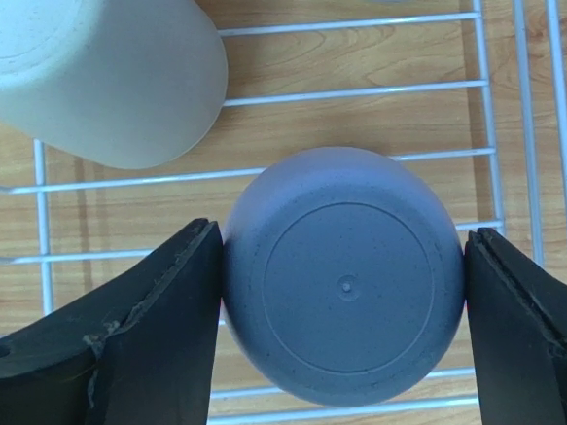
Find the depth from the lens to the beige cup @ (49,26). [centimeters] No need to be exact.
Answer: Depth: 16 centimeters.
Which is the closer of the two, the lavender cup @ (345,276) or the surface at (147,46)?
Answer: Going with the lavender cup @ (345,276).
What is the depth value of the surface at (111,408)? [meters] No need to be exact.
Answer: Depth: 0.08 meters.
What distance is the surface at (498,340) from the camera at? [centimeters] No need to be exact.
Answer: 11 centimeters, roughly.
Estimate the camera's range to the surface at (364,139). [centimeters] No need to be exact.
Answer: Roughly 28 centimeters.
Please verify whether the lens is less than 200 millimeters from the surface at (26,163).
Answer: no
